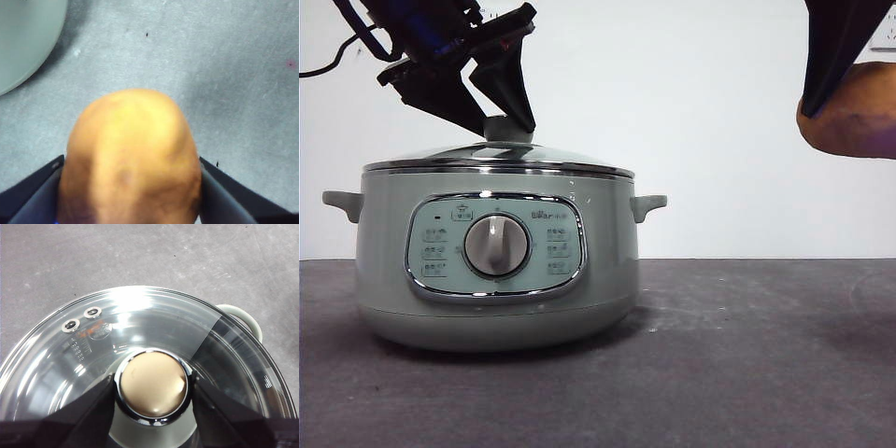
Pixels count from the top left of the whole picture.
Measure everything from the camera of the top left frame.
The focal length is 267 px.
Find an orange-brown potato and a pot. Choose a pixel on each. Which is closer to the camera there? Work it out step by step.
Orange-brown potato: at (130, 141), depth: about 9.1 cm
Pot: at (6, 40), depth: about 23.8 cm
Depths: 9.1 < 23.8
Answer: orange-brown potato
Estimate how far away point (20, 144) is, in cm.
31.6
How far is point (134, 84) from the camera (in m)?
0.310
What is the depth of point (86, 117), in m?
0.104
